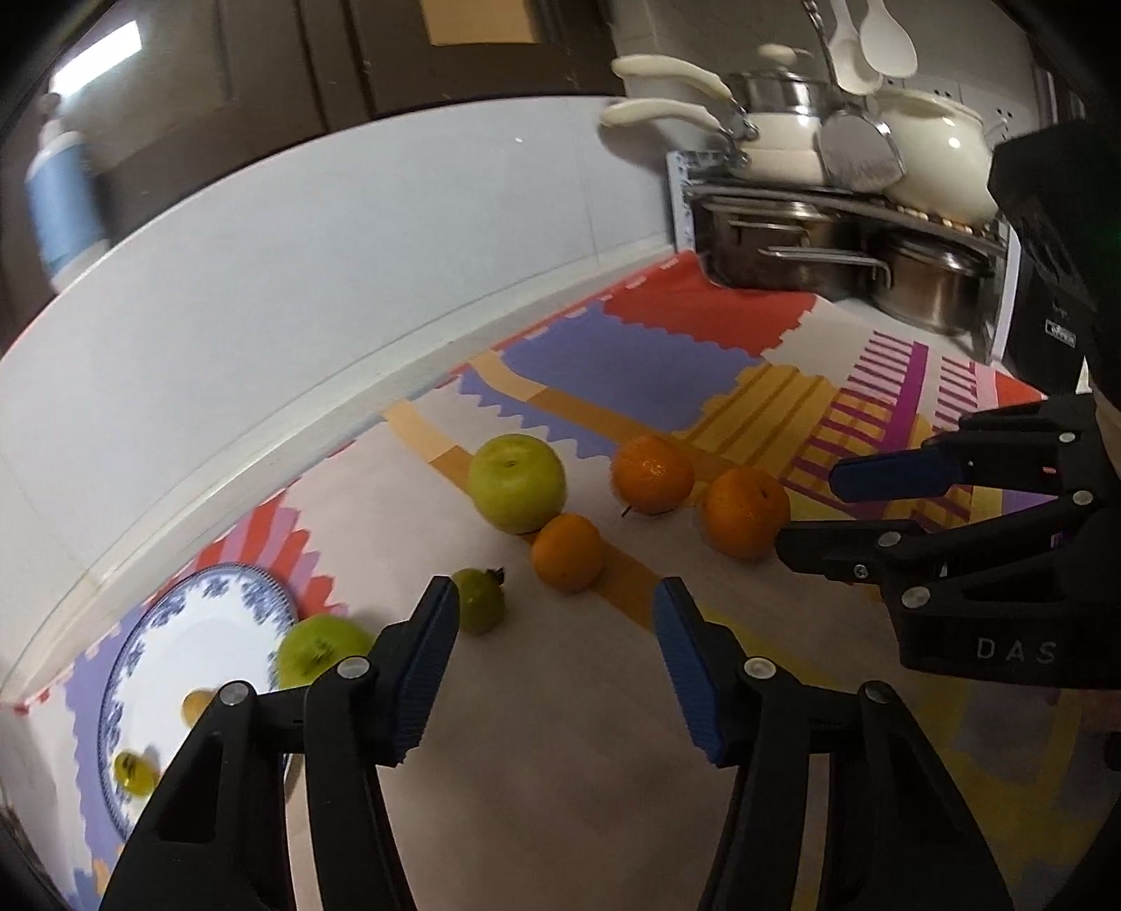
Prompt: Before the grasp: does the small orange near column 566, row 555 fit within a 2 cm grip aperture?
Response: no

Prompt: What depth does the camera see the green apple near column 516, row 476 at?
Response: 19.8 cm

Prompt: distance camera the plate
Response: 19.8 cm

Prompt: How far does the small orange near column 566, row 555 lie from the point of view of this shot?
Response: 18.0 cm

